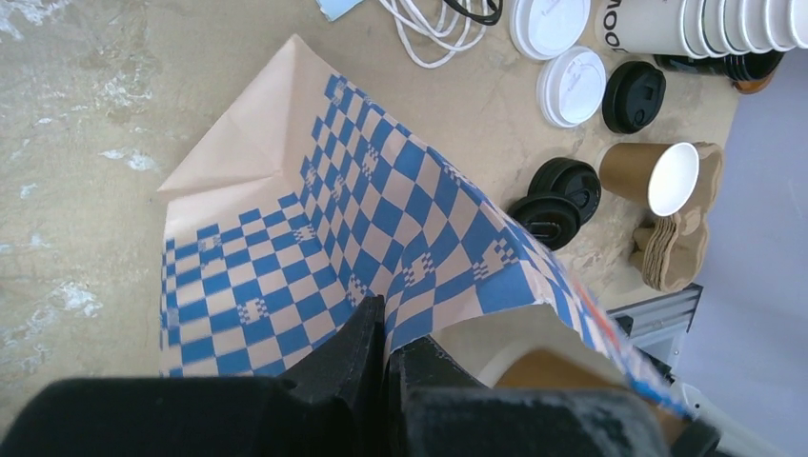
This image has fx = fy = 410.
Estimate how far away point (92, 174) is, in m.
0.304
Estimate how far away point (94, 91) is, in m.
0.289
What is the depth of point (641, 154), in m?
0.480
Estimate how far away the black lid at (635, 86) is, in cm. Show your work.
Real size ~ 8.5 cm
Endpoints: (623, 132), (643, 62)
Apparent size = sqrt((643 - 623)**2 + (132 - 62)**2) = 73 px
Depth = focal length * real size / apparent size = 410 * 8.5 / 73 = 47.7 cm
